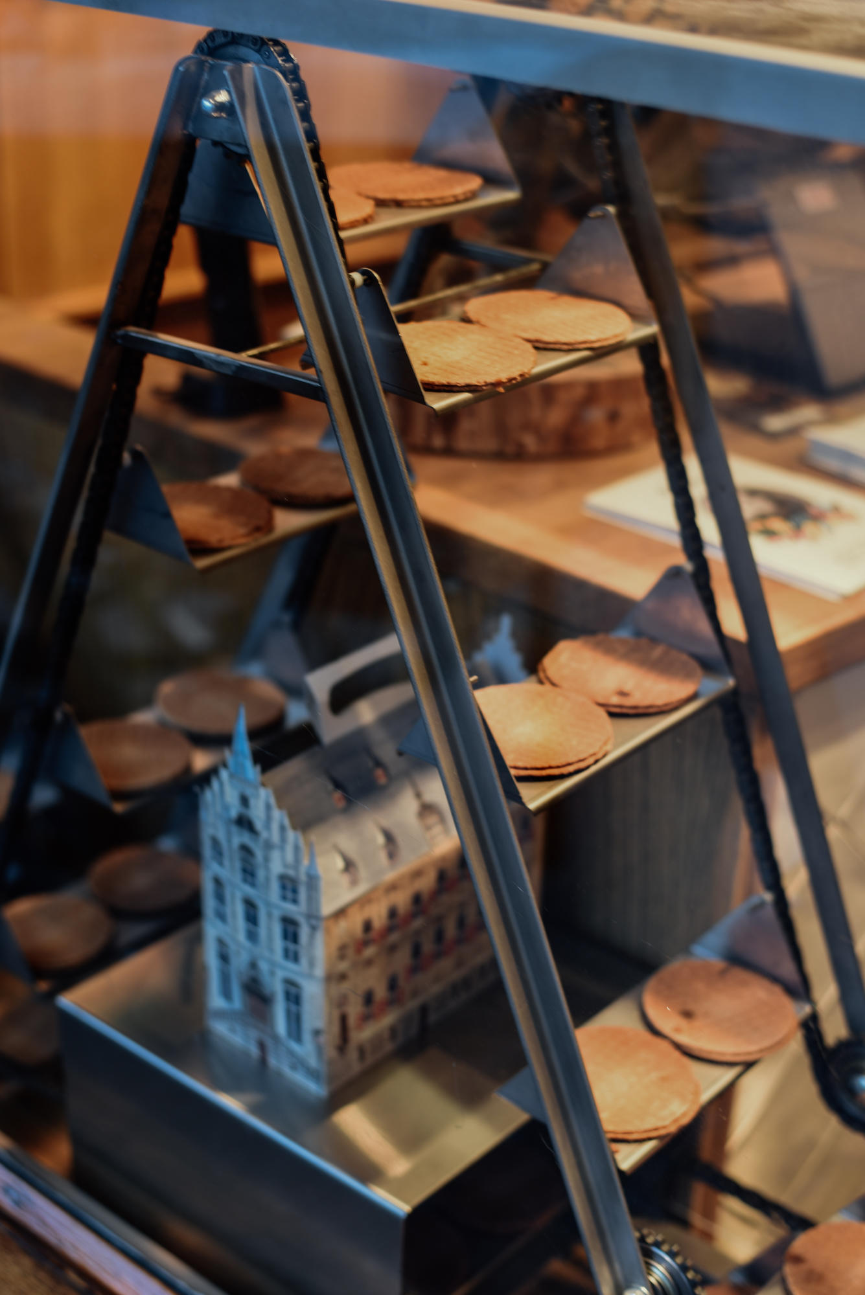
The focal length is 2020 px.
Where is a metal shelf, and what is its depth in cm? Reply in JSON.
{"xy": [628, 730], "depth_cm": 109.0}
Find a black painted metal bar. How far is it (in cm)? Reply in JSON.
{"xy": [220, 361], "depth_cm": 105.4}
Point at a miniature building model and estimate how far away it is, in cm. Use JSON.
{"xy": [333, 902], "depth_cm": 116.4}
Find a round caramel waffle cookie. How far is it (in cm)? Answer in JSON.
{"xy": [551, 318], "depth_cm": 109.5}
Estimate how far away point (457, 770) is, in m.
0.975
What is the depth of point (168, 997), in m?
1.288
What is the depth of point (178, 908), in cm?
145.4
